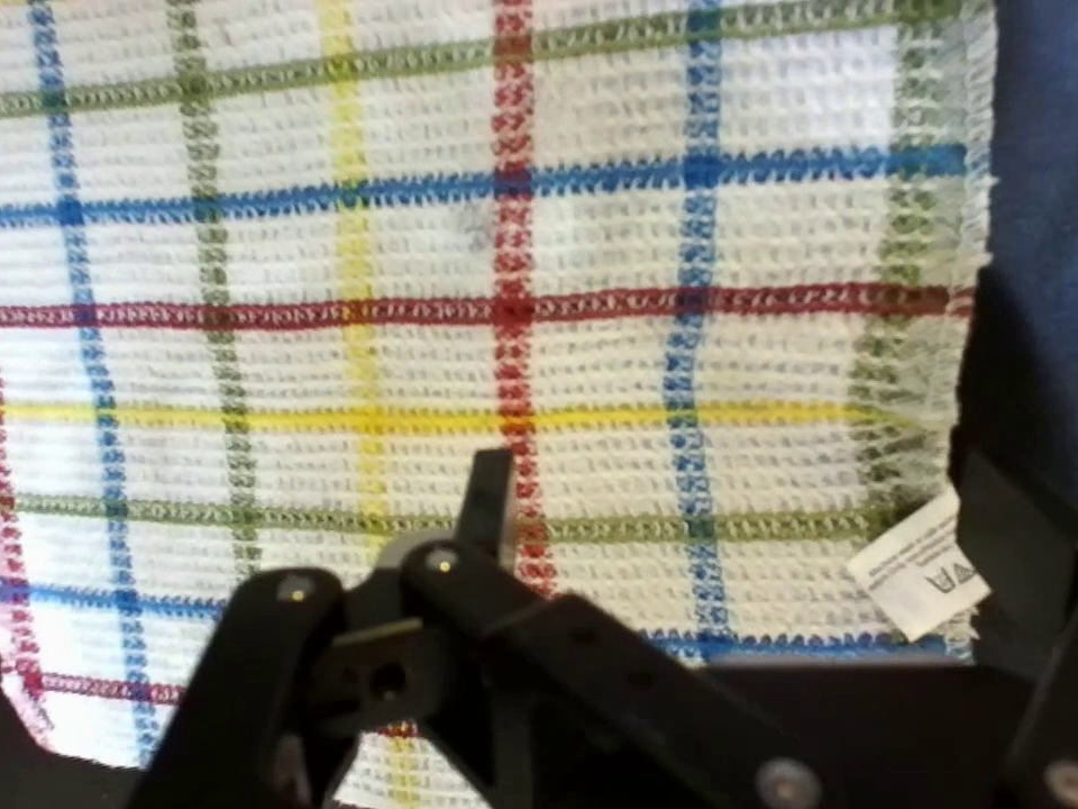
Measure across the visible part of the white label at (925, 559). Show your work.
True span: about 2.5 cm
Edges: (896, 524), (968, 610)
Apparent span = sqrt((968 - 896)^2 + (610 - 524)^2) = 112 px
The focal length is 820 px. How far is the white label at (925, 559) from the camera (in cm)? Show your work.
Depth = focal length * true span / apparent span = 820 * 2.5 / 112 = 18.3 cm
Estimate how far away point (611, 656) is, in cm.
8.9
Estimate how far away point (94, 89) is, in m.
0.216
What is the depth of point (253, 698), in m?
0.088
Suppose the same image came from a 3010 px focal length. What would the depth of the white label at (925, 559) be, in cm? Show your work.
Depth = focal length * true span / apparent span = 3010 * 2.5 / 112 = 67.2 cm
